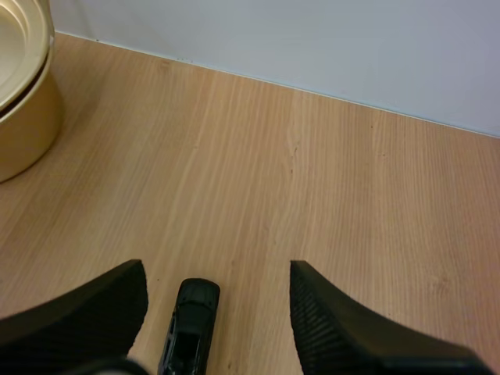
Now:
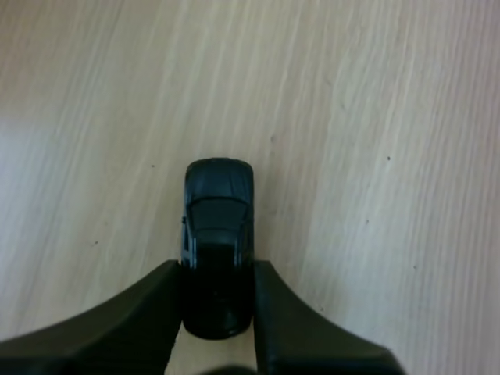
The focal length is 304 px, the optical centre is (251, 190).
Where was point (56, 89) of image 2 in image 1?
[101, 230]
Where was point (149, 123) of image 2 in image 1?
[157, 252]
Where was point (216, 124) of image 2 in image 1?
[199, 253]
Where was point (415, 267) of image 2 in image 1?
hidden
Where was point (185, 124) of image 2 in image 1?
[180, 253]
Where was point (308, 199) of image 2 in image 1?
[254, 301]
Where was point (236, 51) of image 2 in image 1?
[212, 209]
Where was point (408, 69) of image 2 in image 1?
[312, 220]
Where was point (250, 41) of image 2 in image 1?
[220, 204]
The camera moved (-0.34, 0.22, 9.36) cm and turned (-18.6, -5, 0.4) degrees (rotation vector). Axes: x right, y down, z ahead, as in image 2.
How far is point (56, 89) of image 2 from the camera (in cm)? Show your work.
Same point in image 1: (101, 230)
Lens distortion: small
Without the rotation = (101, 230) rotated by (18.6, 5, -0.4) degrees = (132, 132)
Shift in x = 132 − 56 = 76 px
Pixels from centre = 132 − 251 = -119 px
Depth = (focal length × move right − pixels from centre × move ahead) / shift = (304 × (-0.34) − (-119) × 9.36) / 76 = (-103.36 − (-1113.84)) / 76 = 1010.48 / 76 = 13.3 cm
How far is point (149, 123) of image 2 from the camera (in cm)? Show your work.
Same point in image 1: (157, 252)
Lens distortion: small
Without the rotation = (157, 252) rotated by (18.6, 5, -0.4) degrees = (187, 152)
Shift in x = 187 − 149 = 38 px
Pixels from centre = 187 − 251 = -64 px
Depth = (focal length × move right − pixels from centre × move ahead) / shift = (304 × (-0.34) − (-64) × 9.36) / 38 = (-103.36 − (-599.04)) / 38 = 495.68 / 38 = 13.0 cm
